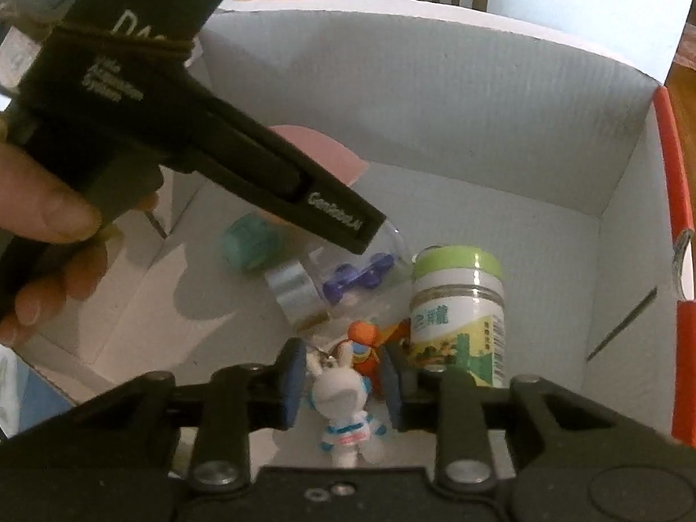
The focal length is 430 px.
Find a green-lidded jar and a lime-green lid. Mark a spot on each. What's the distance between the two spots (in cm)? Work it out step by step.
Green-lidded jar: pixel (456, 305), depth ≈ 17.4 cm
Lime-green lid: pixel (456, 255), depth ≈ 18.7 cm
Offset across the image ≈ 2.1 cm
Depth offset = 18.7 - 17.4 = 1.3 cm
Total distance = √(offset across the image² + depth offset²) = √(2.1² + 1.3²) = 2.5 cm
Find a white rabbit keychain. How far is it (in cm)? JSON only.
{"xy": [338, 393], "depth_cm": 17.9}
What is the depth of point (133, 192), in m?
0.14
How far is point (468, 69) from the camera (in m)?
0.20
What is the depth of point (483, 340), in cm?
16.6
